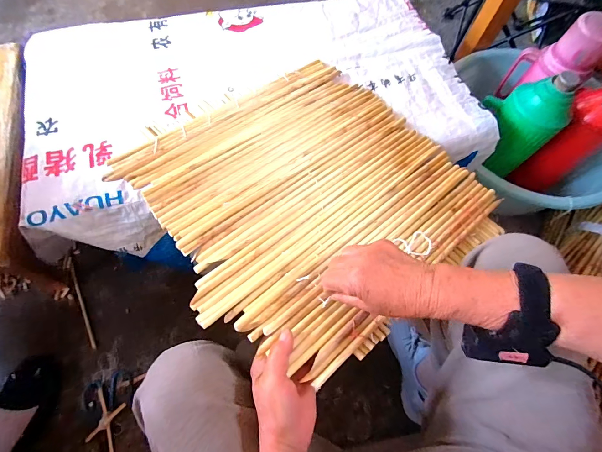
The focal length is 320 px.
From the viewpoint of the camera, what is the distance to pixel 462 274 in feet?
0.981

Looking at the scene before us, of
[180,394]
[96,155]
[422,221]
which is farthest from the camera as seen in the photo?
[96,155]

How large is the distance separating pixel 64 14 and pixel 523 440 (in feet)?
5.138

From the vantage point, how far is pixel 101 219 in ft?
1.662

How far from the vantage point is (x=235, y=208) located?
43.8cm

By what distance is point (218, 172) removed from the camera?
46.7 centimetres

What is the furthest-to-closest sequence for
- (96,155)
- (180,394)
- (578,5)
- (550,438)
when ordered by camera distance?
(578,5) > (96,155) > (550,438) > (180,394)

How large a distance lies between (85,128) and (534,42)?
4.607 feet

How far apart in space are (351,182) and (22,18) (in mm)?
1289

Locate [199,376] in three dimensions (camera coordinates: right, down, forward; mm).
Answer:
(-101, 149, 318)

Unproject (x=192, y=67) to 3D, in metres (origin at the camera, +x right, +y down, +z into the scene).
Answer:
(-0.215, -0.313, 0.631)

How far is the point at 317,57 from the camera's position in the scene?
655 millimetres

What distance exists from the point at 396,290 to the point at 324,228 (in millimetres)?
157

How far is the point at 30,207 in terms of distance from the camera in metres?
0.500

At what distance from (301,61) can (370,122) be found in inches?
7.99

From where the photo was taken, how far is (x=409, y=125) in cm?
59.5

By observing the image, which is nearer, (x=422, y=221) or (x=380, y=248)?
(x=380, y=248)

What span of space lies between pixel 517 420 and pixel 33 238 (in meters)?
0.862

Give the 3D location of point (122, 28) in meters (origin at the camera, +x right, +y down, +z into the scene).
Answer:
(-0.366, -0.406, 0.658)

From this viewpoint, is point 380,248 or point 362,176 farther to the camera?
point 362,176

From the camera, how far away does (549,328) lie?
0.852 ft

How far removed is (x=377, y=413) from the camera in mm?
657

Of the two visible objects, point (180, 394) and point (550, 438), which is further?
point (550, 438)
